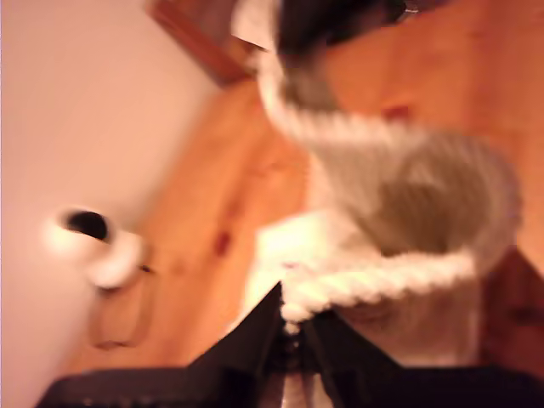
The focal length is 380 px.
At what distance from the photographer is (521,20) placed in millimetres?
366

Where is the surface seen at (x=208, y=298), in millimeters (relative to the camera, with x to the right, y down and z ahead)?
(-82, 98, 433)

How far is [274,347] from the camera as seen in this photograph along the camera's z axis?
0.309 feet

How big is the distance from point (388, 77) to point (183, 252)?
341 millimetres

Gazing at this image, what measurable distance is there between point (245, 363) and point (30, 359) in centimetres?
53.1

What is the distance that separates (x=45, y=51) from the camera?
0.512 m

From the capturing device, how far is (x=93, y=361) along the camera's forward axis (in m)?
0.507

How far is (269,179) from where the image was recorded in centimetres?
48.9

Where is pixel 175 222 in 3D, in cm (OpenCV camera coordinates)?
(-15.9, 1.6, 57.9)

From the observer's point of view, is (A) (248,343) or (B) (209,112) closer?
(A) (248,343)

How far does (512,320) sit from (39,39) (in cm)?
60.9

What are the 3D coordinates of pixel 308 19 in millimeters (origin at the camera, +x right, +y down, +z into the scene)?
(9, -61, 123)

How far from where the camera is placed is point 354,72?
49.7cm

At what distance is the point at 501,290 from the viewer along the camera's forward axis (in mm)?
255

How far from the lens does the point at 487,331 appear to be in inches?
9.70

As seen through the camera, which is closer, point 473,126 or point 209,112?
point 473,126

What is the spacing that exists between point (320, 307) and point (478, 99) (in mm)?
325

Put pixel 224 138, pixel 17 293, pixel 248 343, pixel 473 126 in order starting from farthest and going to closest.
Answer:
pixel 224 138
pixel 17 293
pixel 473 126
pixel 248 343

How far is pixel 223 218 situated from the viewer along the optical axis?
0.507 metres

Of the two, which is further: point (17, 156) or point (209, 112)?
point (209, 112)

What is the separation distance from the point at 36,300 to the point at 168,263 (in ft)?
0.546

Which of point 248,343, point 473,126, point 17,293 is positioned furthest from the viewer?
point 17,293

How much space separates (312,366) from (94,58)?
0.601 meters
